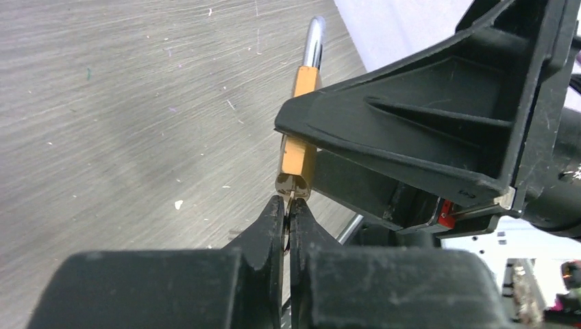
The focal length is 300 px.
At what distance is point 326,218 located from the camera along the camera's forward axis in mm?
485

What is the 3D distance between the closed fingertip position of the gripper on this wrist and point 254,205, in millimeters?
255

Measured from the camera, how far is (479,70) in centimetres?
11.2

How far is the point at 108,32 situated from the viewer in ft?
1.05

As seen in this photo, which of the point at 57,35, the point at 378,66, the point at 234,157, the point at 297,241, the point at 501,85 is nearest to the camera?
the point at 297,241

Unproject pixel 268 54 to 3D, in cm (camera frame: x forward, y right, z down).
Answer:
(47.0, -3.5, -17.8)

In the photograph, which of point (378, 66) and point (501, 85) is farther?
point (378, 66)

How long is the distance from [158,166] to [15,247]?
0.443ft

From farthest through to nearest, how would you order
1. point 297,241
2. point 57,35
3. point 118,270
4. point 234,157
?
point 234,157 > point 57,35 > point 297,241 > point 118,270

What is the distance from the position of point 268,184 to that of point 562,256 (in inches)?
14.45

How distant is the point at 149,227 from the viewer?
0.31 meters

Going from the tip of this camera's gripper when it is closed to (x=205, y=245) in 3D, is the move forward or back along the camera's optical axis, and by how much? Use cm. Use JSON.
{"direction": "forward", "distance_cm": 19.5}

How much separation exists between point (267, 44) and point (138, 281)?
19.24 inches

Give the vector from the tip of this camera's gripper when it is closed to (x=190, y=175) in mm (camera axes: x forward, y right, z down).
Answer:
(199, -116, -7)

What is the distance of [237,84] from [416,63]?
34.0cm

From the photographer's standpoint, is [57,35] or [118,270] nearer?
[118,270]

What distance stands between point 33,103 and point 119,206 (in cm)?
11.9

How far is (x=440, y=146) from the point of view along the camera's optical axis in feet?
0.34

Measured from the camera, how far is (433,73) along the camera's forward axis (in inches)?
4.46

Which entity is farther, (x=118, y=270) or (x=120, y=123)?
(x=120, y=123)

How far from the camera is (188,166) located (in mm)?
350

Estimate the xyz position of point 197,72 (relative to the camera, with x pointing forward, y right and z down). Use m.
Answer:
(0.382, -0.120, -0.121)

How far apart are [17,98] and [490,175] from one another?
35.3 cm

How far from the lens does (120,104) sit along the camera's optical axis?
313mm

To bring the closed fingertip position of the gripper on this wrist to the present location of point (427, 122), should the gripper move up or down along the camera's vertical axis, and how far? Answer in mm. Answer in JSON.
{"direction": "up", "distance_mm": 34}

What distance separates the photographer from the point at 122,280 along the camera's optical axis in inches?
1.27

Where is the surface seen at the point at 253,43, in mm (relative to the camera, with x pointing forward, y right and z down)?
(454, -57, -189)
